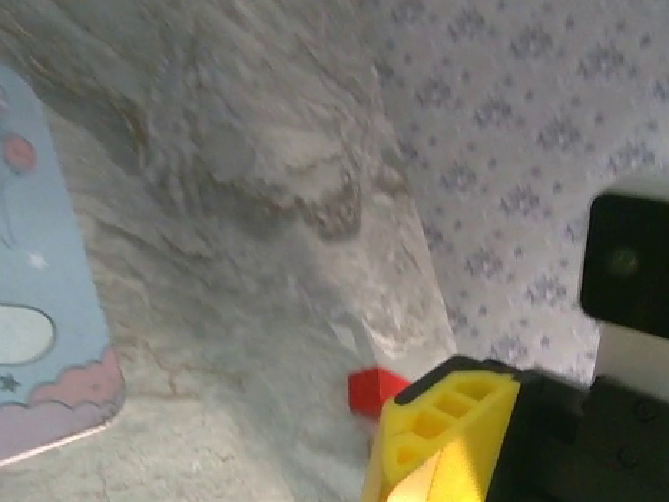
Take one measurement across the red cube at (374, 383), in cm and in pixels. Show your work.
Actual size ≈ 4.2 cm
Edges: (351, 409), (388, 370)
Apparent size = √((388 - 351)² + (409 - 370)²) = 54 px
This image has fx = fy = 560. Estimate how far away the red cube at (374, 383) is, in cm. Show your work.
Distance from the camera = focal length × actual size / apparent size = 560 × 4.2 / 54 = 43.6 cm
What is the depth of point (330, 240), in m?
0.485
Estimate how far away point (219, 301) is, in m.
0.356
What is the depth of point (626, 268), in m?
0.160
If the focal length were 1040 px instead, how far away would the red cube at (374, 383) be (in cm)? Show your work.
Distance from the camera = focal length × actual size / apparent size = 1040 × 4.2 / 54 = 80.9 cm
